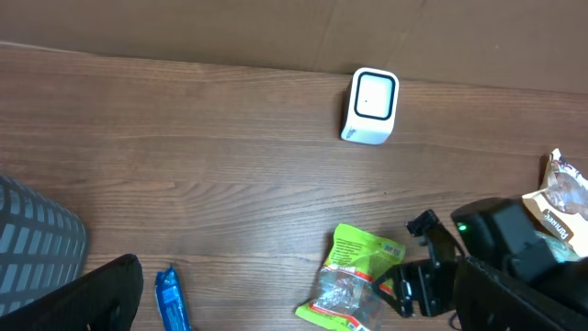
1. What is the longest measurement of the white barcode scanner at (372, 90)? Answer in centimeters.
13.8
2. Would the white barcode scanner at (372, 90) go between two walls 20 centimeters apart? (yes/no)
Yes.
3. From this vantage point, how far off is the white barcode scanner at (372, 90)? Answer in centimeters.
55.0
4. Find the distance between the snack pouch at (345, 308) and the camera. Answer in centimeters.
48.6
